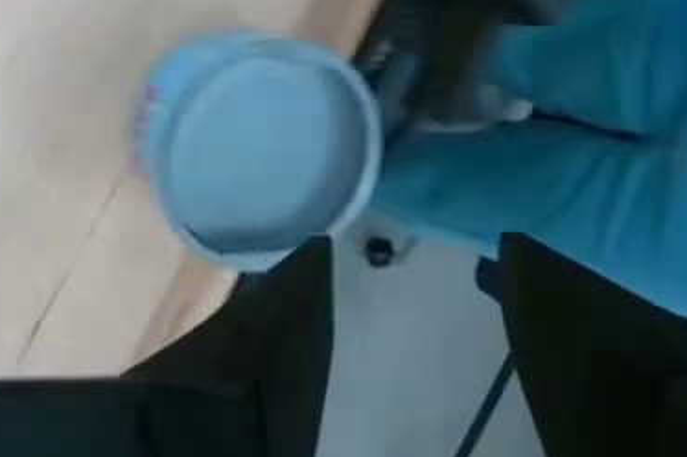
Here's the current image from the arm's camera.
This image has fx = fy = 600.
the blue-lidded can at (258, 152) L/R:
left
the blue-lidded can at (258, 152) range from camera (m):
0.161
